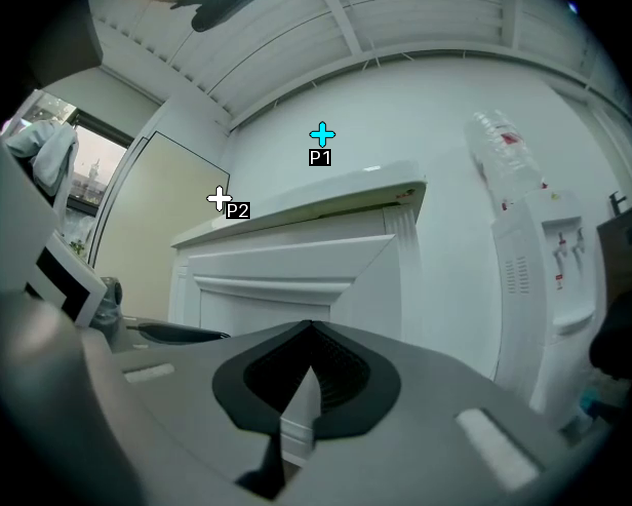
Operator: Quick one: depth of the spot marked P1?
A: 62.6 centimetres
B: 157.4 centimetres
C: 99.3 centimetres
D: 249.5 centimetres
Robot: C
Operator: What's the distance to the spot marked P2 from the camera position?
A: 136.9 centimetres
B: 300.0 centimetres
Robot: A
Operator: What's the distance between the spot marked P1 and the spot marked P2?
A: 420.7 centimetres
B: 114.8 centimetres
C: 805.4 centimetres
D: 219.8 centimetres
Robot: B
